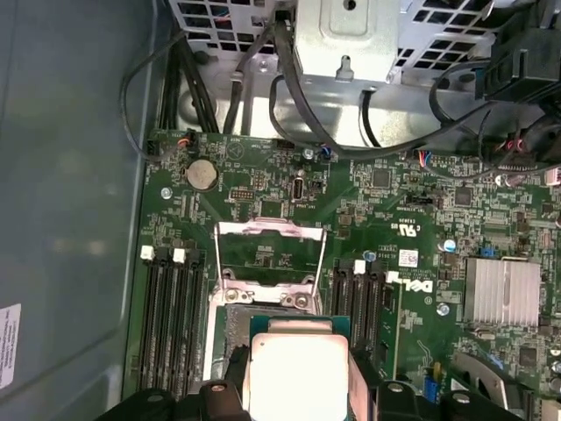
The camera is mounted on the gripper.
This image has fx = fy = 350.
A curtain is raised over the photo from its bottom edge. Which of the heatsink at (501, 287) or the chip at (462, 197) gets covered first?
the heatsink
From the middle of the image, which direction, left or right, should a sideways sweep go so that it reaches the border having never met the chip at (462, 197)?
left
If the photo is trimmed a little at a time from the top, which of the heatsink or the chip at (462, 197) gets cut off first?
the chip
